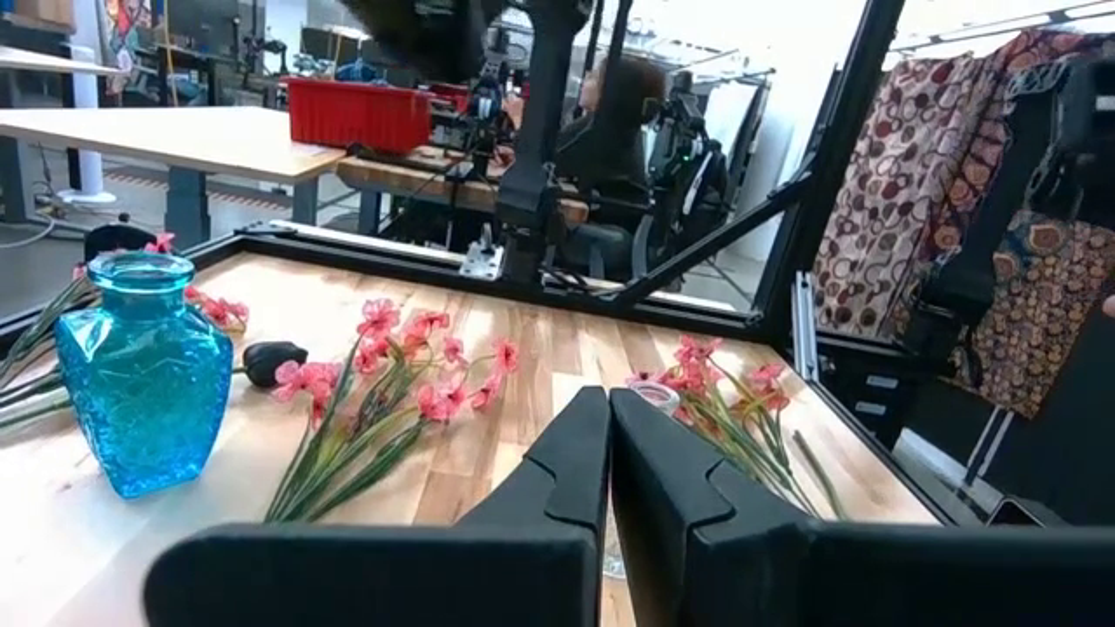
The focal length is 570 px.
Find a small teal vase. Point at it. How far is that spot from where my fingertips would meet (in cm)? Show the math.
Where the fingertips would meet: pixel (613, 416), depth ≈ 11.0 cm
Small teal vase: pixel (145, 356), depth ≈ 29.3 cm
Ahead = object depth - fingertip depth = 29.3 - 11.0 = 18.3 cm
Right of the fingertips ≈ -22.8 cm
Down from the fingertips ≈ 0.1 cm
Total distance = √(ahead² + right² + down²) = √(18.3² + (-22.8)² + 0.1²) = 29.2 cm
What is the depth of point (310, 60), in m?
4.791
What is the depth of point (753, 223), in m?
0.746
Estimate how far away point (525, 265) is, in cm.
76.4
